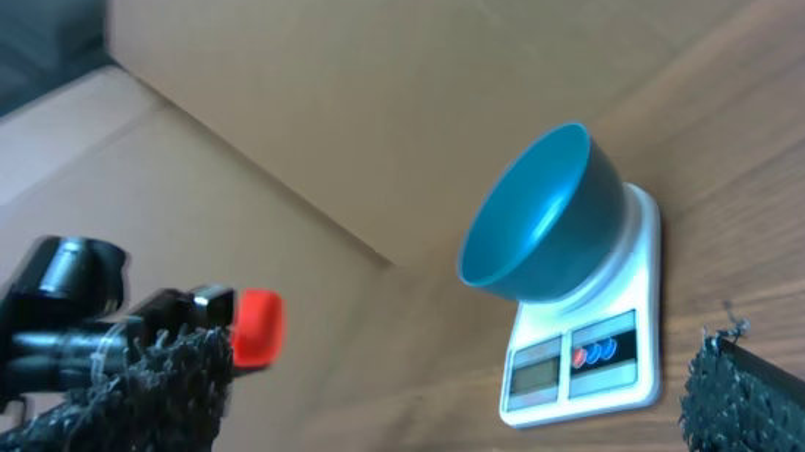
What's the length of the vector from the round red scoop near [258, 326] to the scale near [581, 357]? Tell me briefly.
25.6 centimeters or so.

For my lab report, what is the width of the round red scoop? Tell me briefly.
Around 3.9 centimeters, I'd say.

Longest side of the round red scoop — how long? Answer in a sentence.
It comes to about 6.1 centimeters.

